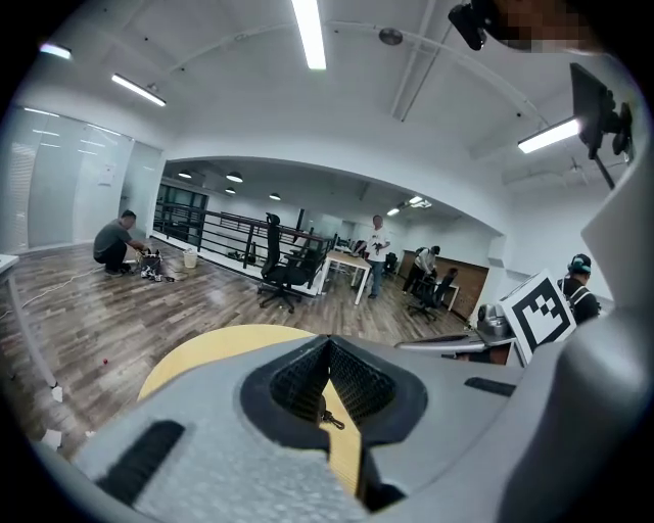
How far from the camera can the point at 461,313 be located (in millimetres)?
3064

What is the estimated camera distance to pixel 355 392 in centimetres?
7.1

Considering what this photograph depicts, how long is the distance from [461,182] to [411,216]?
3.16m

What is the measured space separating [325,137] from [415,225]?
15.164 ft

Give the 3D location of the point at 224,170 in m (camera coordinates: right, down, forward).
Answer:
(-3.386, -2.919, 4.118)

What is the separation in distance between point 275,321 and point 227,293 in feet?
2.74

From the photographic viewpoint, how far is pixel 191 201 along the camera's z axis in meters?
4.17

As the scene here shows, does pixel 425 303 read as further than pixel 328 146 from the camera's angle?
Yes

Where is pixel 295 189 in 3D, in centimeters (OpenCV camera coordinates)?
(-106.5, -234.1, 491.2)

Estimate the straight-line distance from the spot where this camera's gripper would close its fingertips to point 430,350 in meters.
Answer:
0.11

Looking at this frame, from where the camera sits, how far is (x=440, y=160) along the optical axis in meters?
2.05

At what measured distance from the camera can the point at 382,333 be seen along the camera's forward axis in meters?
1.96

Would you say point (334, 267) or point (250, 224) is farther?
point (334, 267)

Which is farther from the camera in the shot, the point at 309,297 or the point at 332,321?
the point at 309,297

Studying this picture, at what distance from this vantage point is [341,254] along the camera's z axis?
125.42 inches

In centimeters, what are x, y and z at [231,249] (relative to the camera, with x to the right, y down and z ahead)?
(-220.8, -20.5, 322.7)

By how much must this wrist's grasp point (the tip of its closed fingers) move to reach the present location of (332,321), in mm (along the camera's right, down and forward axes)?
(62, 791, 1882)

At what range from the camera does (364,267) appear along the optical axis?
8.461ft

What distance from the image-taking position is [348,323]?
2.04 meters

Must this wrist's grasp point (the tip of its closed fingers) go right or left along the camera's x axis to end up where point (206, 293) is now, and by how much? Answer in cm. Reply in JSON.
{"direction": "left", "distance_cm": 158.4}

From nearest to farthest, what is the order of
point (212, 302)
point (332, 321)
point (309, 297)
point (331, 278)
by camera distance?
point (212, 302), point (332, 321), point (309, 297), point (331, 278)

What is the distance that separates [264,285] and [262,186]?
3994 mm

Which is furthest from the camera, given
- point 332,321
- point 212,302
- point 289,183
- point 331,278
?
point 289,183

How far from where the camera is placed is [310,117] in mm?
2172

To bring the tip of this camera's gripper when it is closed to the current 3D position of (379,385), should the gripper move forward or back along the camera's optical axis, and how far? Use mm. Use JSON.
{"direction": "back", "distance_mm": 54}

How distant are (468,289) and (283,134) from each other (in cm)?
529.6

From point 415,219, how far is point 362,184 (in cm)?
237.1
